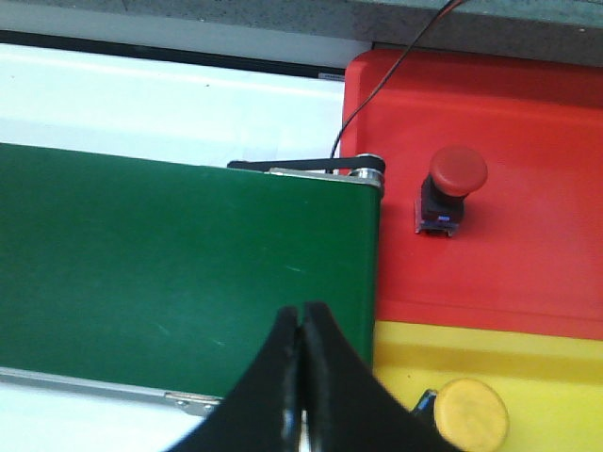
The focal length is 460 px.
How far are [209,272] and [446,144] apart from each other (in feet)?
0.835

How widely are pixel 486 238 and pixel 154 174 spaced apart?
0.862 feet

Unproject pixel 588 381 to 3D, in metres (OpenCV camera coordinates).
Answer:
(0.197, 0.113, 0.317)

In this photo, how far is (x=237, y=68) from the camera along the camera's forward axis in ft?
1.538

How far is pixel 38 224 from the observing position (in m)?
0.297

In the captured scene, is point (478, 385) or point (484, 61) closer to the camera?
point (478, 385)

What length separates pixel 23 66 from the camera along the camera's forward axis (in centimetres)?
45.9

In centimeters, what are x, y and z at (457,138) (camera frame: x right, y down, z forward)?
(14.5, -7.0, 42.7)

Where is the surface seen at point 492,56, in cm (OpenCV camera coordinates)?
(17.4, -14.3, 42.1)

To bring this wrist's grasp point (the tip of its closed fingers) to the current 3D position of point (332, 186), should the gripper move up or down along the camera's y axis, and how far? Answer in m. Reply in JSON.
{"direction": "up", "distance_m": 0.051}

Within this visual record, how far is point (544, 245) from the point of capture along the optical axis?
0.376 metres

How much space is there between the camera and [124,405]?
312 mm

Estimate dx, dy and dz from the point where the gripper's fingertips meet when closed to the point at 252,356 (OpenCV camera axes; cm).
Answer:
(-2.9, 4.7, 14.4)

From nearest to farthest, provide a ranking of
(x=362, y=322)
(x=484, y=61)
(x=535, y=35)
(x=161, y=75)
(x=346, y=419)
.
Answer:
1. (x=346, y=419)
2. (x=362, y=322)
3. (x=535, y=35)
4. (x=484, y=61)
5. (x=161, y=75)

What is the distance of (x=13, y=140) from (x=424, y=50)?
0.376 m

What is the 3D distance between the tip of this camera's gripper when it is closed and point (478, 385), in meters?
0.170

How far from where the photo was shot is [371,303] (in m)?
0.278

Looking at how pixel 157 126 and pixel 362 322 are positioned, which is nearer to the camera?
pixel 362 322

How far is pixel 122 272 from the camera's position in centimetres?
28.3

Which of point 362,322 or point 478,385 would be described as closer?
point 478,385

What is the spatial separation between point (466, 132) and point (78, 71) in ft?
1.234

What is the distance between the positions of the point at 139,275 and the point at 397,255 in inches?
7.66

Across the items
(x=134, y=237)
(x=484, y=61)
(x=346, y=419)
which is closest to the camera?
(x=346, y=419)

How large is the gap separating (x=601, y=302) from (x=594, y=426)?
9.2 centimetres

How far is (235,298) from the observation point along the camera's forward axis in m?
0.277

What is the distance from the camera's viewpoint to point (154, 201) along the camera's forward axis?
12.09 inches

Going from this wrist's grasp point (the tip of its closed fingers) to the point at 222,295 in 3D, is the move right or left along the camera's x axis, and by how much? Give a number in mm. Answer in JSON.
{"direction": "left", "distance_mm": 48}
